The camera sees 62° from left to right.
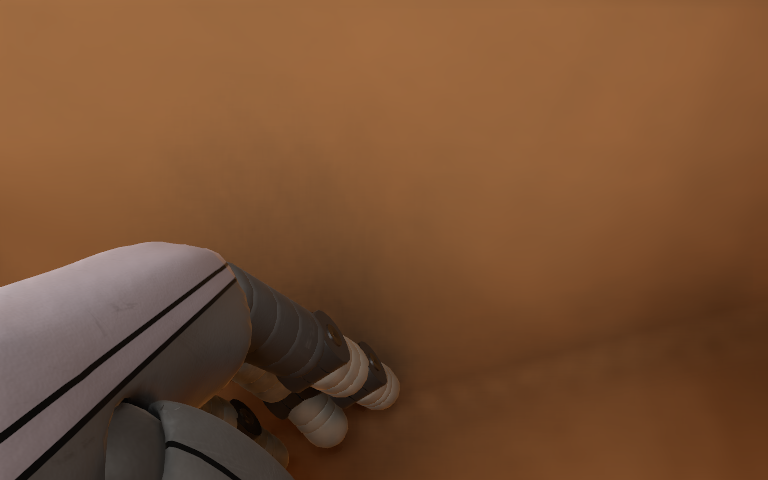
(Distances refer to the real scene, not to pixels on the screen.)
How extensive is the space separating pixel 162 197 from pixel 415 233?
0.238 ft

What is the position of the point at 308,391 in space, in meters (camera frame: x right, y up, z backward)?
(-0.023, -0.045, -0.193)

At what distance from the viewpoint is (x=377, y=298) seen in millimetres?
191

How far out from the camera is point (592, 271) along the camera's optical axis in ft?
0.553

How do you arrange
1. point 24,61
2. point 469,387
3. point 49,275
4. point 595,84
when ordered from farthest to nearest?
point 469,387, point 24,61, point 595,84, point 49,275

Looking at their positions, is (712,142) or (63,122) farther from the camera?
(63,122)

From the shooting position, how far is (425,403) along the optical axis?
8.38 inches

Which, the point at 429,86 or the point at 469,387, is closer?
the point at 429,86

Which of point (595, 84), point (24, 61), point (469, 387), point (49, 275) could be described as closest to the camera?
point (49, 275)

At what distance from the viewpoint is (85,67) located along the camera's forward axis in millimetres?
160

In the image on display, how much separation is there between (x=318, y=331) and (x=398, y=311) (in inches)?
1.60

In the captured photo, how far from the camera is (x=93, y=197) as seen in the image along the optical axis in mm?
188

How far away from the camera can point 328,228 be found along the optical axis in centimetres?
17.7

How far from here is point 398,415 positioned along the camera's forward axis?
21.7cm

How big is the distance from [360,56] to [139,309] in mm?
80

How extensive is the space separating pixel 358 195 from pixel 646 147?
0.230 ft

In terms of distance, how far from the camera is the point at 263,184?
0.564ft

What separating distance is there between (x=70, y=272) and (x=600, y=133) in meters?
0.110

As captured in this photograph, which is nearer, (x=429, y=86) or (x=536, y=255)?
(x=429, y=86)

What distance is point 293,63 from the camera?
14.8 centimetres

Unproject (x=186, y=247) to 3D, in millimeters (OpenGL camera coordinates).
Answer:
(-36, -1, -118)

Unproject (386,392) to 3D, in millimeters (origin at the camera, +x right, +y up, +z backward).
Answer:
(1, -46, -192)

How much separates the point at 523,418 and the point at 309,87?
4.41 inches
